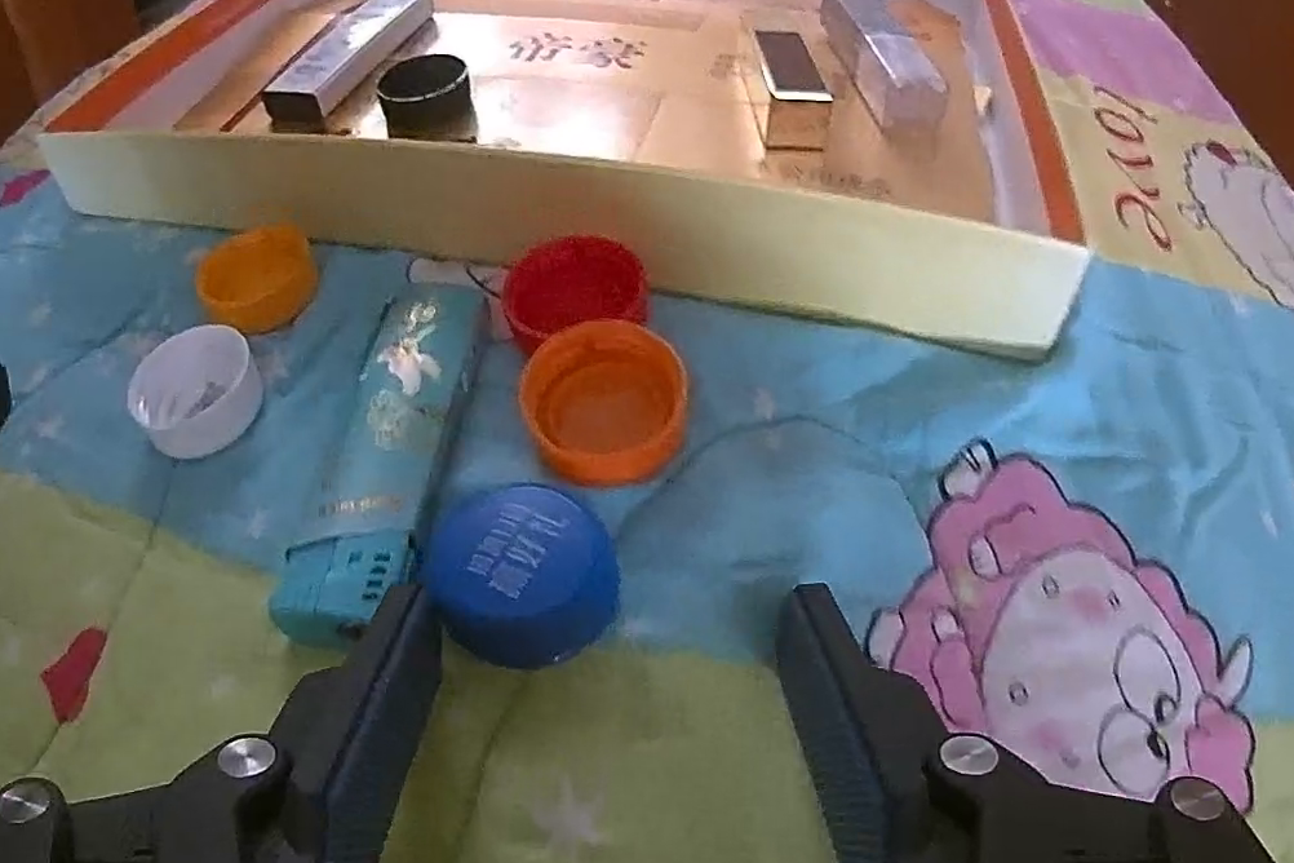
* **depth of the teal box:** 5.5 inches
* **depth of the blue cap seen at (518,574):** 4.6 inches
* **depth of the orange cap seen at (606,399):** 5.9 inches
* **depth of the white cap seen at (196,392):** 6.2 inches
* **depth of the shallow cardboard tray:** 6.6 inches
* **depth of the black cap seen at (426,98):** 8.9 inches
